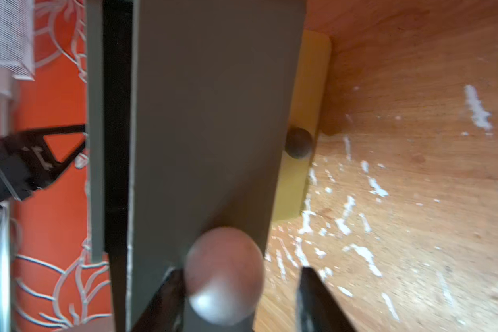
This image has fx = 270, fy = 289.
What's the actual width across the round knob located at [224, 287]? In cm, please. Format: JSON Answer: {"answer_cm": 2.7}
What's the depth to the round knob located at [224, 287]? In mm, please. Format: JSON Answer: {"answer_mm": 83}
